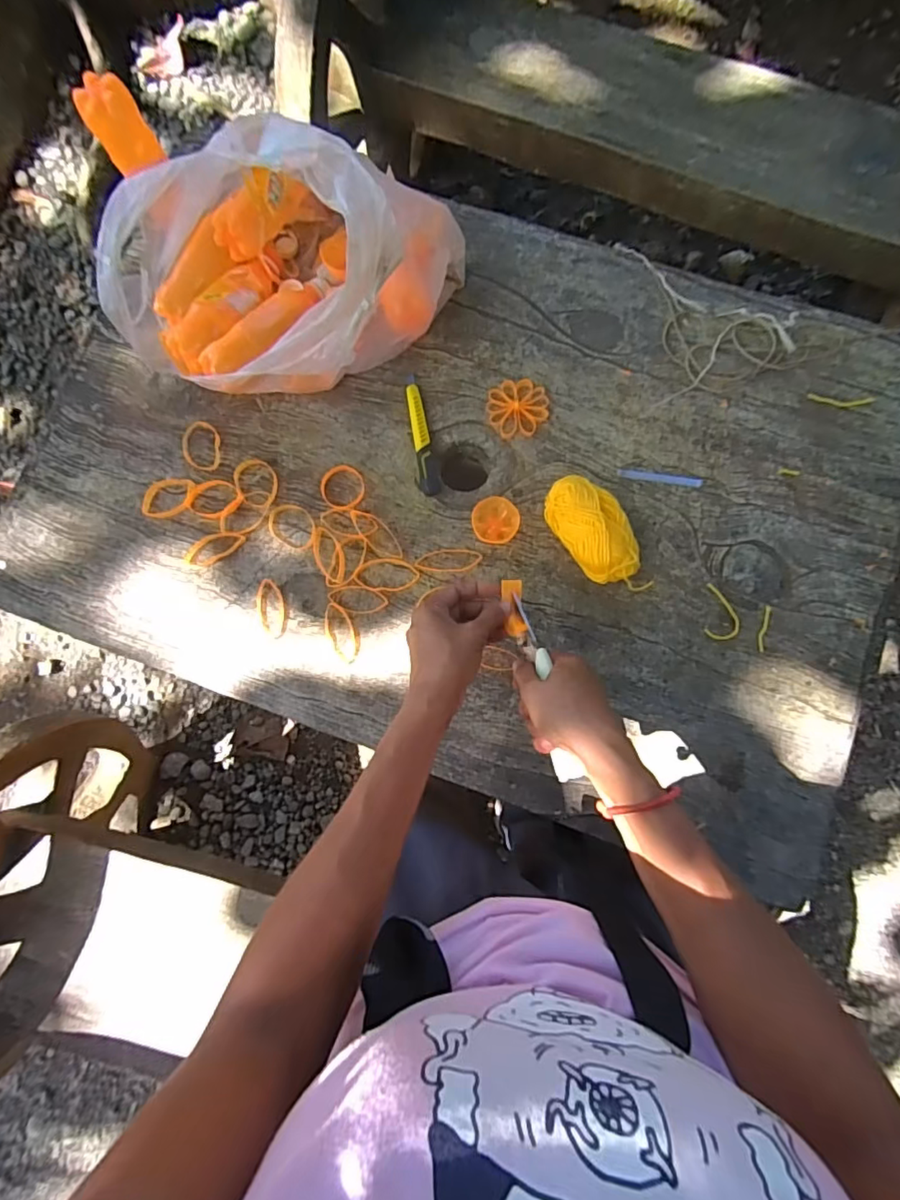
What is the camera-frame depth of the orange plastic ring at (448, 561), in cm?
57.4
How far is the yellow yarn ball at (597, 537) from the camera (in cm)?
54.4
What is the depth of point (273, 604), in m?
0.57
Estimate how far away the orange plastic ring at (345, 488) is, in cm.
58.7
